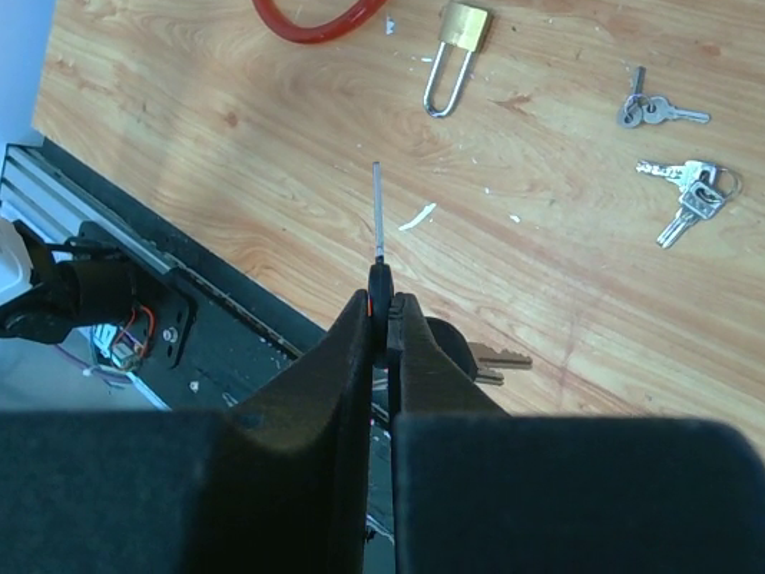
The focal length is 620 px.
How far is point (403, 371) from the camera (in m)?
0.10
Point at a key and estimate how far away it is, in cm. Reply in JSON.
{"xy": [702, 201], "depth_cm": 31.7}
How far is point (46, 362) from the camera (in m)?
0.71
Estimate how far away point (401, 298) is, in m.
0.14
